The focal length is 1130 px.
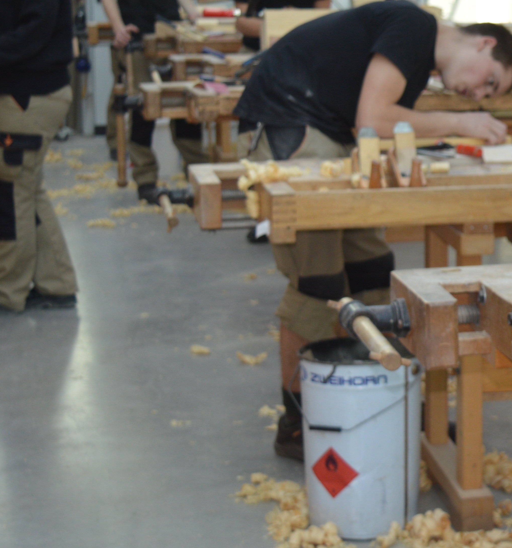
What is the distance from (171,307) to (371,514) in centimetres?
215

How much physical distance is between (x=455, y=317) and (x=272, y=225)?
75cm

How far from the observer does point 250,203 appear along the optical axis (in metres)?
2.94

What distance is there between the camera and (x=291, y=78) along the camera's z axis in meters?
3.30

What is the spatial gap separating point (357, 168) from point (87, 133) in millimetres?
6404

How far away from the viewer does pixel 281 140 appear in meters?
3.37

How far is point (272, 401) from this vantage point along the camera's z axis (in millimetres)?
3773

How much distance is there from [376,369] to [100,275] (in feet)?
9.14

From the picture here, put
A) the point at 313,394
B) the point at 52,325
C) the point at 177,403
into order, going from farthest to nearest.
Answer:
the point at 52,325, the point at 177,403, the point at 313,394

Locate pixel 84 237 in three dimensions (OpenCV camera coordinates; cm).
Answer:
(-91, -19, 600)

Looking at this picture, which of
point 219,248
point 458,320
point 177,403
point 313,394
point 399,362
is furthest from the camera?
point 219,248

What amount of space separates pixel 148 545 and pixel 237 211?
41.9 inches

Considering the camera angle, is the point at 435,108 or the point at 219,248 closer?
the point at 435,108

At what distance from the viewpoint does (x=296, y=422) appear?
10.9 feet

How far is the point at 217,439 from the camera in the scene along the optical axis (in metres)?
3.48

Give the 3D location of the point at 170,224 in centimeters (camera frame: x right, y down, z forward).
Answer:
(-25, -15, 331)

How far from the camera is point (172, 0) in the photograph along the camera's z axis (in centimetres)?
671

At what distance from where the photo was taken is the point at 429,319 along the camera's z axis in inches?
83.5

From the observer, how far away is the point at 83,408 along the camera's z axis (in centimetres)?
375

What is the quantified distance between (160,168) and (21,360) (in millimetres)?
3877

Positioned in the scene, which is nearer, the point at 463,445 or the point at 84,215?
the point at 463,445

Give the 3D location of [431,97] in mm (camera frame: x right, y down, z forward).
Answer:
(668, -672, 4284)

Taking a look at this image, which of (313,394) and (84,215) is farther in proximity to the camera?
(84,215)
